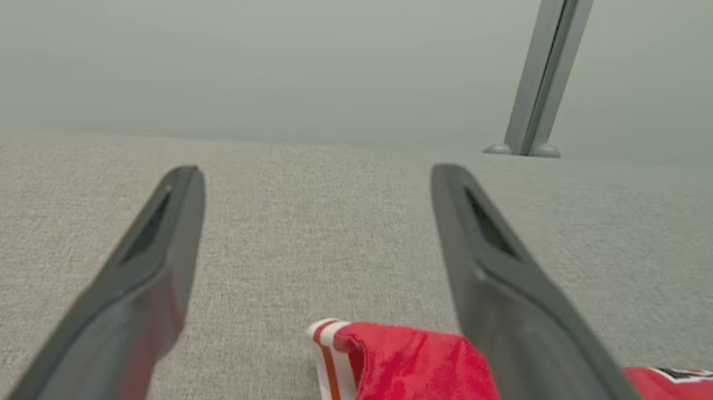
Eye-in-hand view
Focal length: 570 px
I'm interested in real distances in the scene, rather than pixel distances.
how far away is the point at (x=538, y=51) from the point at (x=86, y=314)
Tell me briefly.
Approximately 29.5 inches.
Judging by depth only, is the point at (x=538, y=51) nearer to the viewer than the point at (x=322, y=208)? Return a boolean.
false
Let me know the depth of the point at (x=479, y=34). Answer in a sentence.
It's roughly 28.1 inches from the lens.
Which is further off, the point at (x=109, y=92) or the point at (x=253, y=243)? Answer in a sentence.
The point at (x=109, y=92) sits farther back.
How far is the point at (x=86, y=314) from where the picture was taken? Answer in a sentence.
It's 2.8 inches away.
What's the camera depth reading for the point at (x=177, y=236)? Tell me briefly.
Close to 3.4 inches.
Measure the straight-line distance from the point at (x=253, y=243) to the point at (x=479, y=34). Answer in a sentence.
I'd say 19.7 inches.
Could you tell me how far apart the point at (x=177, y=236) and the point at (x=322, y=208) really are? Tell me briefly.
roughly 11.2 inches
